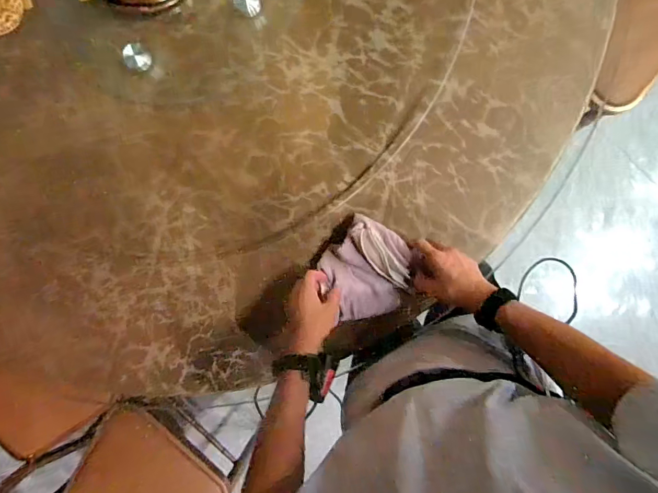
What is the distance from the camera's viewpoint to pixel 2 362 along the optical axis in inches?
42.39

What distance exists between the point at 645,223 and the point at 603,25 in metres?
1.136

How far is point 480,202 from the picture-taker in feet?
2.249

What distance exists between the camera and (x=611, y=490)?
286mm

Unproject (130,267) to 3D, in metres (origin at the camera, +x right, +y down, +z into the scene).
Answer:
(-0.350, 0.036, 0.728)

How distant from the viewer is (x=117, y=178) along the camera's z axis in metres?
0.731

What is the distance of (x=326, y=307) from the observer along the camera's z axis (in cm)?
71.3

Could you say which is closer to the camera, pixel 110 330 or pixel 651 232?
pixel 110 330

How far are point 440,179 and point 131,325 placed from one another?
59.1cm

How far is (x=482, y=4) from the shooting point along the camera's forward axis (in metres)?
0.665

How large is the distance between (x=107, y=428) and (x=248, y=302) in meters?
0.745

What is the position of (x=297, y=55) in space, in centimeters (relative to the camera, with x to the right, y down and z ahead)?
(-5.3, -32.2, 69.4)

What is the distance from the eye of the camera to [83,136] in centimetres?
74.3

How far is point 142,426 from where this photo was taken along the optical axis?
1.156 m

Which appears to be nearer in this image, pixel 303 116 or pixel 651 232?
pixel 303 116

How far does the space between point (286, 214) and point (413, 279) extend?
24.0cm

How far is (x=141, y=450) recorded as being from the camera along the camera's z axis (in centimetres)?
114.4

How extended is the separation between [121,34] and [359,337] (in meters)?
0.678

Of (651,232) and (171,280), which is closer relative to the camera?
(171,280)

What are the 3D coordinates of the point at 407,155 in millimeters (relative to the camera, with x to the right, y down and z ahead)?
(131, -152, 692)

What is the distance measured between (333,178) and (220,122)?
0.225m
